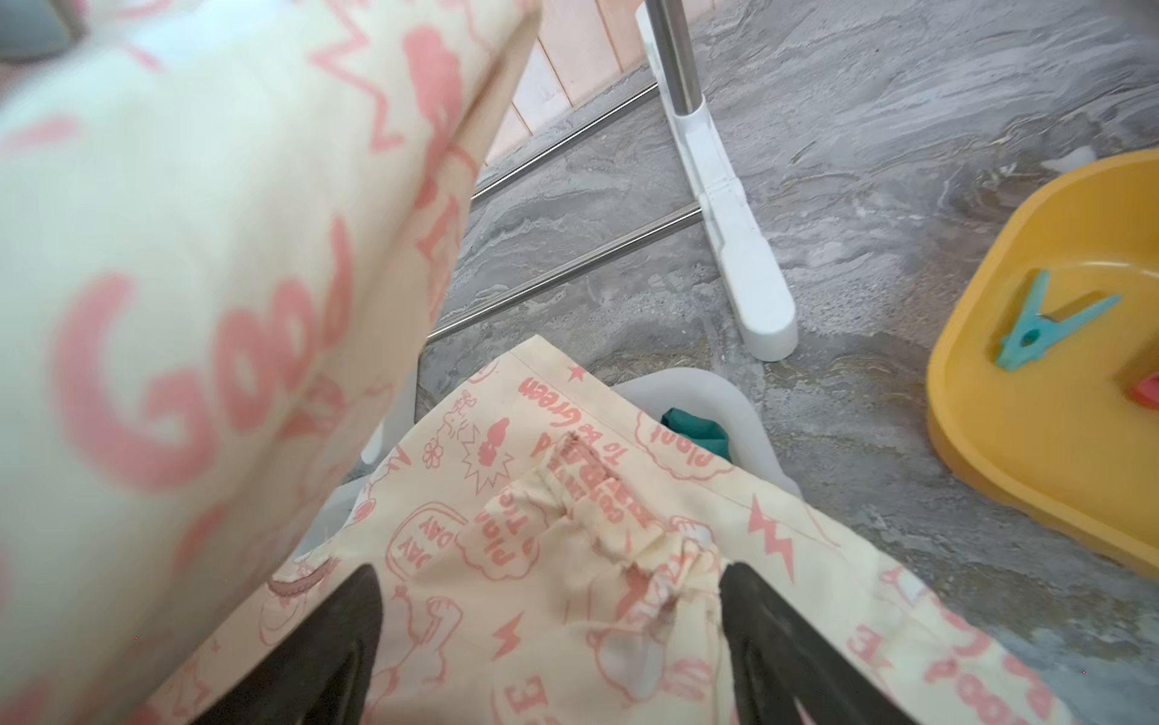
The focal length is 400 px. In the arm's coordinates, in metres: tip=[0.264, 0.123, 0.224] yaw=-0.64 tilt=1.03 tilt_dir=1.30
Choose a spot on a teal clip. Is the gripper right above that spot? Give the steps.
Teal clip: at (1036, 333)
Spot straight below the gripper: (729, 579)
Gap right in the picture ≈ 0.177 m
Gap up in the picture ≈ 0.112 m
Picture right, in the arm's axes = (cos(yaw), sin(yaw)) = (cos(-0.64), sin(-0.64)) = (0.802, -0.597)
Picture up, in the arm's axes = (-sin(yaw), cos(yaw)) = (0.597, 0.802)
Move = gap right × picture right + gap up × picture up = 0.177 × (0.802, -0.597) + 0.112 × (0.597, 0.802) = (0.209, -0.016) m
New position = tip + move = (0.264, 0.123) + (0.209, -0.016) = (0.473, 0.107) m
Distance to move = √(0.209² + (-0.016)²) = 0.210 m
Lined up (within 0.02 m)? 0.210 ≥ 0.02, so no
